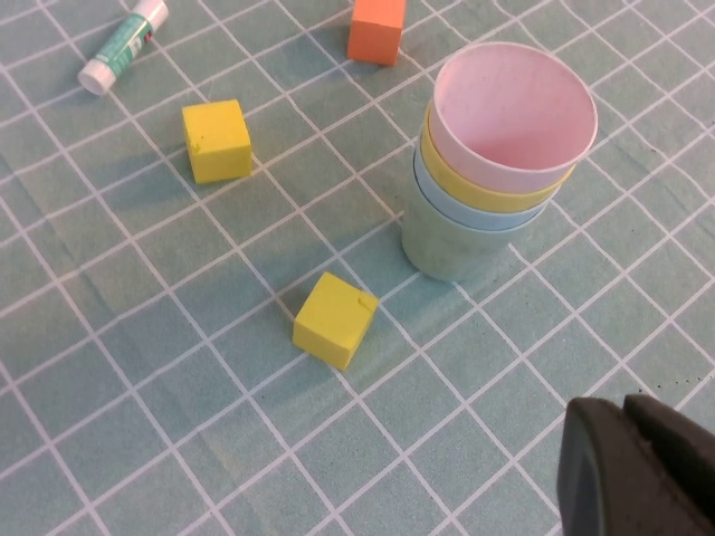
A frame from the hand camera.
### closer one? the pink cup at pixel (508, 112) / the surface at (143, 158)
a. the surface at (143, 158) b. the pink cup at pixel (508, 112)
b

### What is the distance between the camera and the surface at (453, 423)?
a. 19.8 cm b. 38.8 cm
b

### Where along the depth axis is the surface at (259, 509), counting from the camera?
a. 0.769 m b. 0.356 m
b

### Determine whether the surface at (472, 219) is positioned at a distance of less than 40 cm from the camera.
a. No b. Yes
b

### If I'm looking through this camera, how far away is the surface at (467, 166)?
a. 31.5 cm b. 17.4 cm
a

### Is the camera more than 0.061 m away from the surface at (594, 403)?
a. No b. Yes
b

